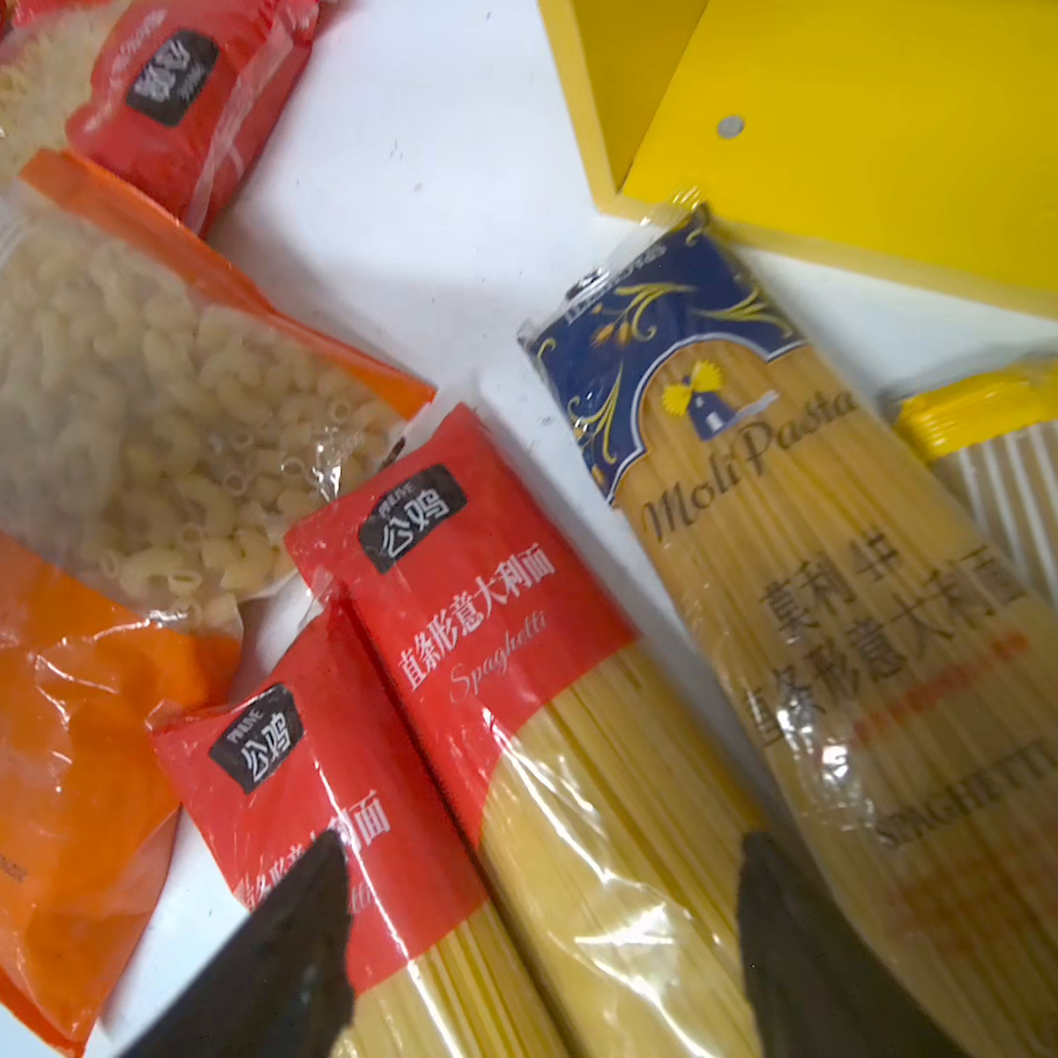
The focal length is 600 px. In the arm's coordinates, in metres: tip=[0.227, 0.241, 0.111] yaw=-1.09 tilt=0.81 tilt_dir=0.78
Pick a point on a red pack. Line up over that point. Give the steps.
Red pack: at (294, 765)
Where the gripper would land: (617, 798)
Offset right in the picture: about -0.097 m
Offset up in the picture: about 0.007 m
Picture right, in the arm's axes = (cos(yaw), sin(yaw)) = (cos(-1.09), sin(-1.09)) = (0.462, -0.887)
Picture up, in the arm's axes = (-sin(yaw), cos(yaw)) = (0.887, 0.462)
Move = offset right * picture right + offset up * picture up = -0.097 * (0.462, -0.887) + 0.007 * (0.887, 0.462) = (-0.039, 0.089) m
New position = tip + move = (0.227, 0.241) + (-0.039, 0.089) = (0.188, 0.330) m
Distance to move = sqrt((-0.039)^2 + 0.089^2) = 0.097 m
Already lined up (within 0.02 m)? 0.097 >= 0.02, so no
